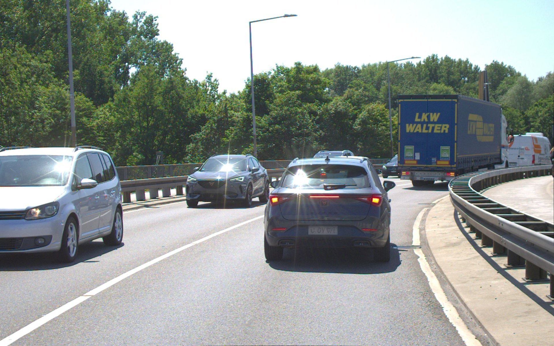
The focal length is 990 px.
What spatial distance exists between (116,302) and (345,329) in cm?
267

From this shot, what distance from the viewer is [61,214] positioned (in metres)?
13.7

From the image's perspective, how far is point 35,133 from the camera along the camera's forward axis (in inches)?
3051

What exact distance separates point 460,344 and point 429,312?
4.97 ft

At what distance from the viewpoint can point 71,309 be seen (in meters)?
9.59

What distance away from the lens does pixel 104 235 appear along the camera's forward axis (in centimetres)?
1501

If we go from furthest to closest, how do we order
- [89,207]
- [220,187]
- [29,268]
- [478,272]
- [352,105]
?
[352,105]
[220,187]
[89,207]
[29,268]
[478,272]

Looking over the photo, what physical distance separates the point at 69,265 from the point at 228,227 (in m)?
7.03

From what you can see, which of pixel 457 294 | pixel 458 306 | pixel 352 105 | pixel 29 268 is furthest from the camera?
pixel 352 105

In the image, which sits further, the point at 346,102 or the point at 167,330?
the point at 346,102

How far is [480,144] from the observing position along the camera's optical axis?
148 ft

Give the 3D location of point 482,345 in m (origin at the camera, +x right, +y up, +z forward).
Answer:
(1.61, -1.36, 7.69)

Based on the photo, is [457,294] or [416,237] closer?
[457,294]

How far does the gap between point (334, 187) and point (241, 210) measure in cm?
1361

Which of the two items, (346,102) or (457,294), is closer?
(457,294)

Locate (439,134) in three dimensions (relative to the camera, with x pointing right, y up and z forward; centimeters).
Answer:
(701, 148, 4205)

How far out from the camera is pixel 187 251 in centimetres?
1537

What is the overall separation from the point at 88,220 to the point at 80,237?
40 cm

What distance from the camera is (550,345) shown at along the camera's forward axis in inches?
292

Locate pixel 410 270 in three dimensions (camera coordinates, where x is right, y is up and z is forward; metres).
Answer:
(1.75, -1.30, 12.81)

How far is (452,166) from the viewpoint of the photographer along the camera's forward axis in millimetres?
41717

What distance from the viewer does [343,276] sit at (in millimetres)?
12164

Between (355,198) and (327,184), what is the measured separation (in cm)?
38
